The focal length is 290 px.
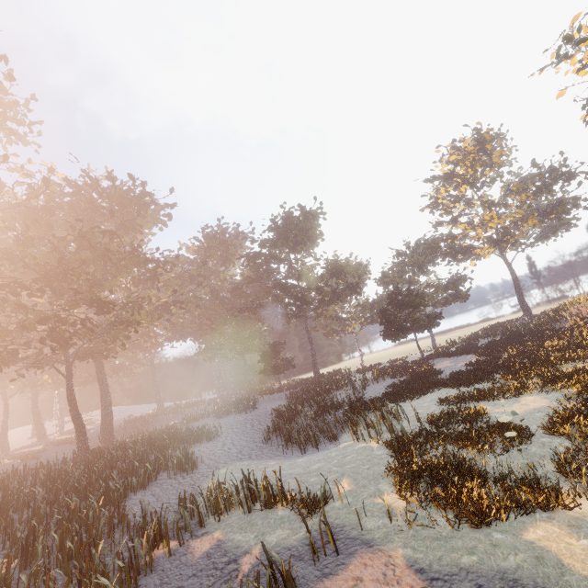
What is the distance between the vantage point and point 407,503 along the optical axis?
28.8ft

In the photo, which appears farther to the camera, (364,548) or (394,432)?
(394,432)

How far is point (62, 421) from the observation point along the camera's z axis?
2154 inches

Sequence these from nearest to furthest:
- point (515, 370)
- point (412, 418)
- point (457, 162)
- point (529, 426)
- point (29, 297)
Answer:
point (529, 426)
point (412, 418)
point (515, 370)
point (29, 297)
point (457, 162)

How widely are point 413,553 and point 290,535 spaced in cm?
379

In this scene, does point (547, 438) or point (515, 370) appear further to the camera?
point (515, 370)

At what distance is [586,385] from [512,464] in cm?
798

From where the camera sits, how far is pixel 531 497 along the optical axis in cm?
745

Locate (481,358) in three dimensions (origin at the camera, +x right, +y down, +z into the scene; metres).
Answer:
(17.28, 5.96, 27.05)

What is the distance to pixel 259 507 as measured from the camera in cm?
1128

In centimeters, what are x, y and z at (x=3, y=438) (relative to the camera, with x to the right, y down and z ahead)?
(-4259, 2119, 4306)

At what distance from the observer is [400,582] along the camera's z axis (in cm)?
628

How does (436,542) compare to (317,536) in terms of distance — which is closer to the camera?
(436,542)

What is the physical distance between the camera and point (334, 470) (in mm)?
12594

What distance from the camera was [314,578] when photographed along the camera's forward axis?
704 cm

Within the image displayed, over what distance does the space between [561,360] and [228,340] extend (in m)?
55.0

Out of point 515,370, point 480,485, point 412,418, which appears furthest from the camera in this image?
point 515,370

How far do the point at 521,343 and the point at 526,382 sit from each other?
1431cm

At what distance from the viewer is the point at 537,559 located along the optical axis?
591 centimetres

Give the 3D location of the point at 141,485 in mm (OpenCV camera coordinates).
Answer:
(-8622, 10863, 16672)

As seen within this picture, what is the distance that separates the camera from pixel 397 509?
28.7 feet

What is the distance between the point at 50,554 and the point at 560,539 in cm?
1458

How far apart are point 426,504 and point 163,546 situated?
9.01 m
